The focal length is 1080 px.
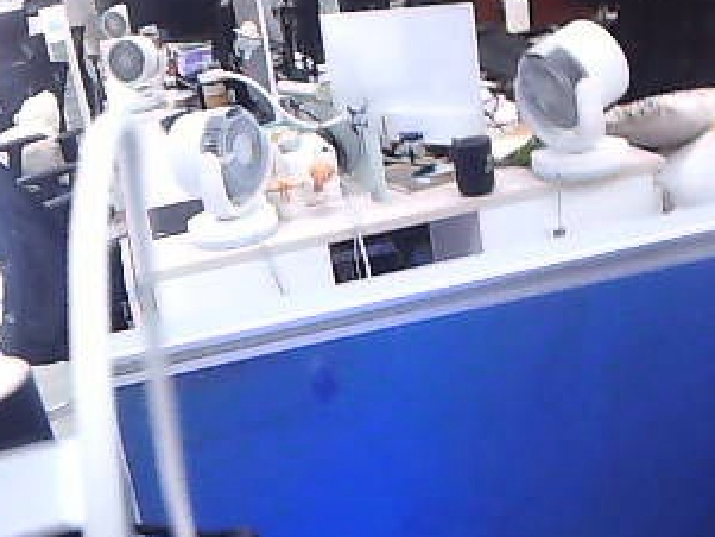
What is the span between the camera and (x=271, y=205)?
2.370 meters

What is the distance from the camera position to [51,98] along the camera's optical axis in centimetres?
438.9

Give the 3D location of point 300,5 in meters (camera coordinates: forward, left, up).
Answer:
(3.391, 0.179, 0.820)

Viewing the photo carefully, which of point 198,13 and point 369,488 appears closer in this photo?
point 369,488

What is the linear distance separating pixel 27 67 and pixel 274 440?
388.8 cm

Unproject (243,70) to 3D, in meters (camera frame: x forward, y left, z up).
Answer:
(2.762, 0.291, 0.509)

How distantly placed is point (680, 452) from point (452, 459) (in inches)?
5.84

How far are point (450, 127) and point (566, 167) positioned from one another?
0.284 meters

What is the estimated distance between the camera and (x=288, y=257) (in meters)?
2.307

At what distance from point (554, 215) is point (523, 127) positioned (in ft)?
1.118

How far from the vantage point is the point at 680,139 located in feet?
8.203

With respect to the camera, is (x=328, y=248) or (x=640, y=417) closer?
(x=640, y=417)

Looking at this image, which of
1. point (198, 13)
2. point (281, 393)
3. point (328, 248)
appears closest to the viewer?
point (281, 393)

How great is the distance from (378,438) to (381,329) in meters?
0.072

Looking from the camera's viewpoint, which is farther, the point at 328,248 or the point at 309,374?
the point at 328,248

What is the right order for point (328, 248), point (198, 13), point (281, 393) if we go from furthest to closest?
1. point (198, 13)
2. point (328, 248)
3. point (281, 393)

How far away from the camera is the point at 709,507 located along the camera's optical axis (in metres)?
0.737

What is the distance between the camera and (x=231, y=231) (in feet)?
7.583

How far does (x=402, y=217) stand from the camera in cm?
233.5

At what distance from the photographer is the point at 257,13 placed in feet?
8.778

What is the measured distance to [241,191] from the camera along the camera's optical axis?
7.636 feet

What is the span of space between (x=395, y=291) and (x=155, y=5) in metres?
3.270

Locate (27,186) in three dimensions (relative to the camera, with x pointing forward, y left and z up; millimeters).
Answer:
(3396, 1064, 267)
